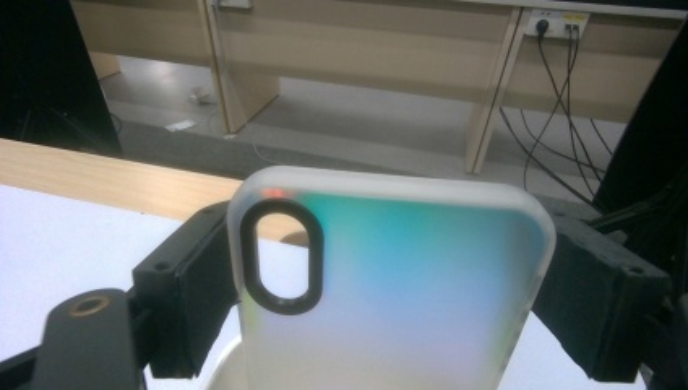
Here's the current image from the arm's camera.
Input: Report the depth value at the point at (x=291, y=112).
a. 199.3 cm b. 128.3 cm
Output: a
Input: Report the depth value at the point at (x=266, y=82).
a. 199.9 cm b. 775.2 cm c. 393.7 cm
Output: a
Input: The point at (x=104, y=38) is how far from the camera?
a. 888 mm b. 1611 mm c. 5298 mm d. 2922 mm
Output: b
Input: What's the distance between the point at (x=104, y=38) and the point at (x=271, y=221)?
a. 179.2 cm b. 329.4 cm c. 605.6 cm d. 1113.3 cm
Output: a
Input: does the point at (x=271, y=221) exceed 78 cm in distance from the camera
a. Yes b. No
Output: b
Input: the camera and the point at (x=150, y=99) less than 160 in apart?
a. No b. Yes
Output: b
